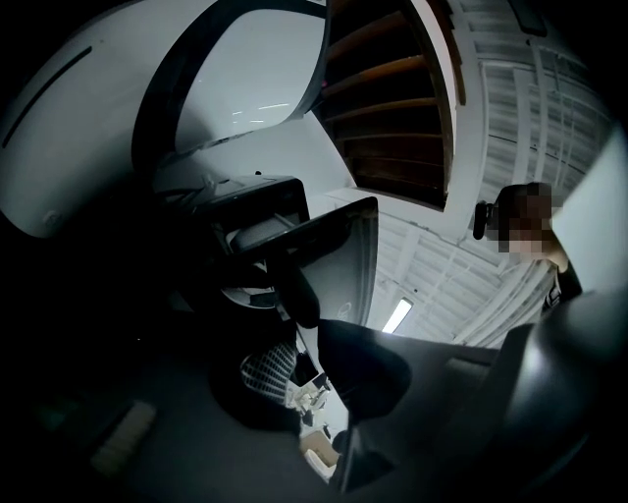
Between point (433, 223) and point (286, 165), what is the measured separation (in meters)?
1.695

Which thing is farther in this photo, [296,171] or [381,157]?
[296,171]

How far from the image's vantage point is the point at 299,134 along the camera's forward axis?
135.0 cm

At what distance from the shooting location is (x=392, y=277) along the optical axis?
2.170 metres

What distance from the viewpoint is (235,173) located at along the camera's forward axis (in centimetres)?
126.6

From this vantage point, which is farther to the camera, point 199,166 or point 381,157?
point 381,157

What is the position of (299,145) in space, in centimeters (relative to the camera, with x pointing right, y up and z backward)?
(-10.8, 114.8, -143.1)

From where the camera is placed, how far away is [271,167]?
142.5 centimetres

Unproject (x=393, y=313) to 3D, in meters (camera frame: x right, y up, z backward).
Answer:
(1.394, -1.059, -2.138)

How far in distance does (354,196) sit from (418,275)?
152.8 centimetres

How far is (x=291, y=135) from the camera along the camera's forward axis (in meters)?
1.322

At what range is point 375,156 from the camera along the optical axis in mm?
1365

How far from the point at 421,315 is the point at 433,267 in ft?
3.344

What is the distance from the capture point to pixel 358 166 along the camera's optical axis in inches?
69.42

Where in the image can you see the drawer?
[270, 221]

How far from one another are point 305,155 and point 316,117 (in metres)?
0.456

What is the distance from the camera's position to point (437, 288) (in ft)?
5.506

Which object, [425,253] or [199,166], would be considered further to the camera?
[425,253]
